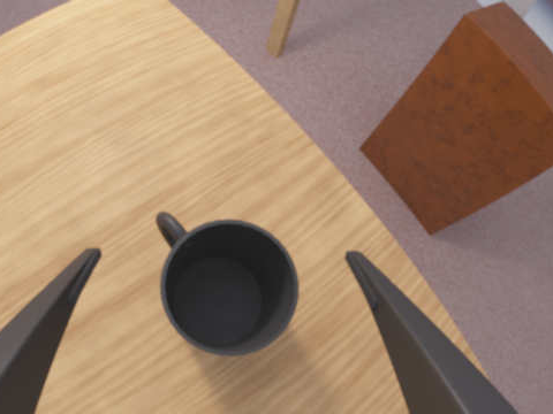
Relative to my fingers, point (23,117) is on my left.
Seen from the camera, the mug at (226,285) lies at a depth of 0.303 metres.
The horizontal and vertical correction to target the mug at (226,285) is 0.000 metres to the right and 0.119 metres down.
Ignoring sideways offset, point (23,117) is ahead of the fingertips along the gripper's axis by 0.253 metres.
